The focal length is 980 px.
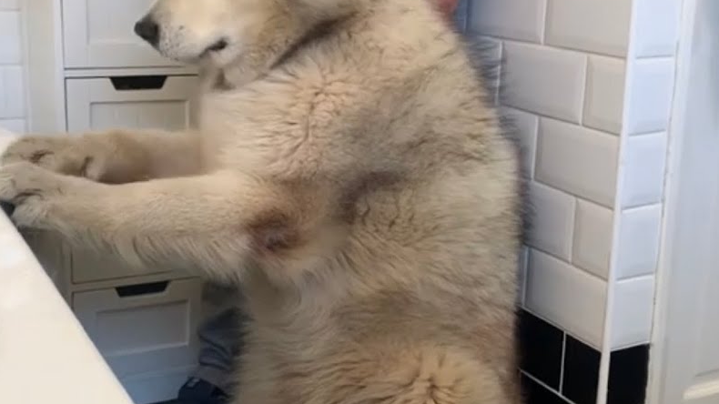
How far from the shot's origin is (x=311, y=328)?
1.53 meters

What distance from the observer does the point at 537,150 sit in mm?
1792

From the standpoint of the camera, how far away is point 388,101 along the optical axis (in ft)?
4.70

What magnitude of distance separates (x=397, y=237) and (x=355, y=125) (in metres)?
0.18

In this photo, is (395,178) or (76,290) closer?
(395,178)

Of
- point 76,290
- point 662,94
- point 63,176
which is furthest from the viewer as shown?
point 76,290

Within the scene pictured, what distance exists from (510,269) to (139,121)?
0.92 metres

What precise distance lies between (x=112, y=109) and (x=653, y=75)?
3.59 feet

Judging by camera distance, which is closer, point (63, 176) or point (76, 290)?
point (63, 176)

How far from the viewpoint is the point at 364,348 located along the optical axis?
4.88 feet

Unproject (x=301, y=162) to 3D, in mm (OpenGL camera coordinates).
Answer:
(-83, 57, -1393)

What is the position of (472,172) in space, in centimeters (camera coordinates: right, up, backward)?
(17, 5, -150)

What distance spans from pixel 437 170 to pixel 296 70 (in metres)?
0.26

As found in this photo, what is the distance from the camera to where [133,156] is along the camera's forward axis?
5.16 feet

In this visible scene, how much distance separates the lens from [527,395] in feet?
6.14

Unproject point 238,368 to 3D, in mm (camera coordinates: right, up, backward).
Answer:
(-215, -296, -1733)

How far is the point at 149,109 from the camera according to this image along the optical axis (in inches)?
82.2

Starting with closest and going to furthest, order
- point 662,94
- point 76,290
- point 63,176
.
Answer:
point 63,176 → point 662,94 → point 76,290

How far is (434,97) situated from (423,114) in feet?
0.11

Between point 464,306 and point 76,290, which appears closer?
point 464,306

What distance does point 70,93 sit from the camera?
201 cm

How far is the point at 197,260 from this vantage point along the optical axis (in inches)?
53.8

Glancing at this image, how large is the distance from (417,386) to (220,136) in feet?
1.56
